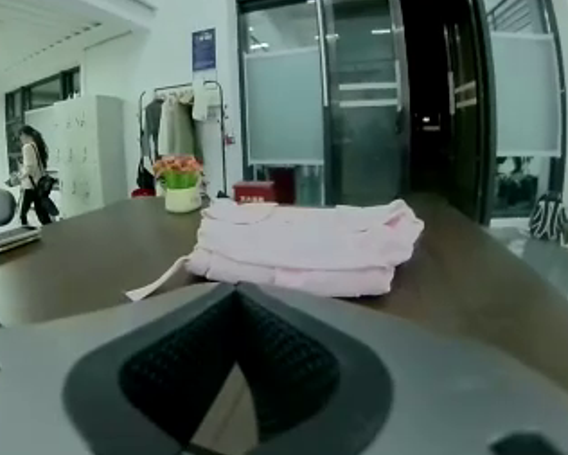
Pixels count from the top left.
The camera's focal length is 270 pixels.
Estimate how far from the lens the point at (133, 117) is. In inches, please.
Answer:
~110.7 inches
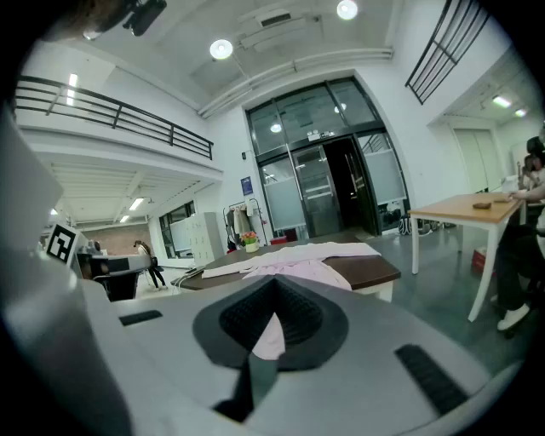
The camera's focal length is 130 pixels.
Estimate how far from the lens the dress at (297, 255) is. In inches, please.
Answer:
~29.8 inches
